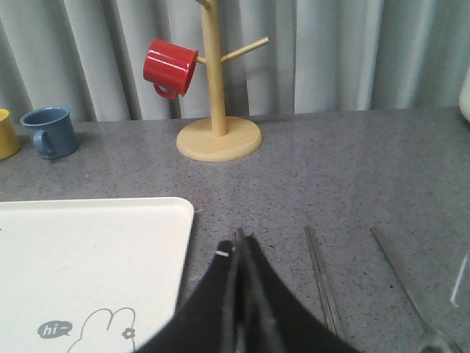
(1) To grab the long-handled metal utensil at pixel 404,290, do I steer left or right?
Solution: Right
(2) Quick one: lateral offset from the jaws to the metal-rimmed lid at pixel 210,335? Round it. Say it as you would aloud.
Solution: Not visible
